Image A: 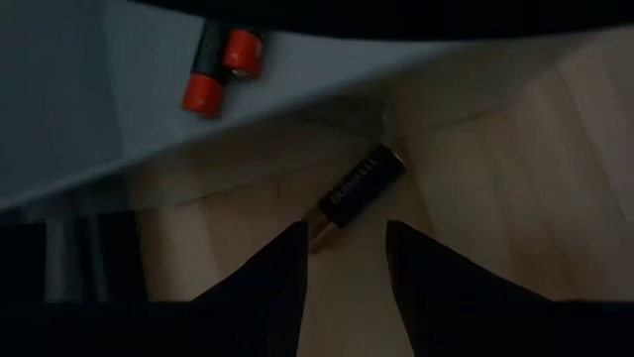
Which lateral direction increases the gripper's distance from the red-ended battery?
right
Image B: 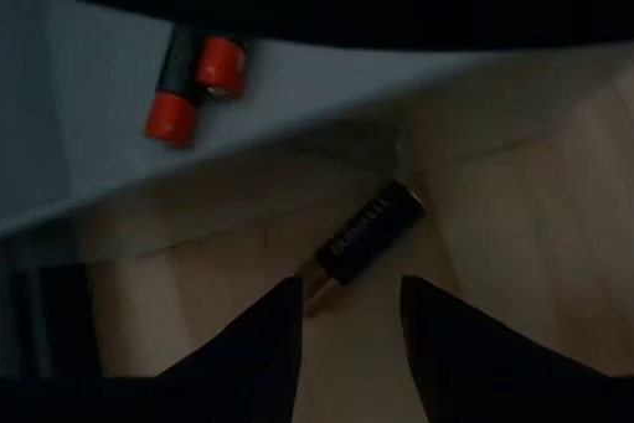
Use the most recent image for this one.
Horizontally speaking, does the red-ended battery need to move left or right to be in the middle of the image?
right
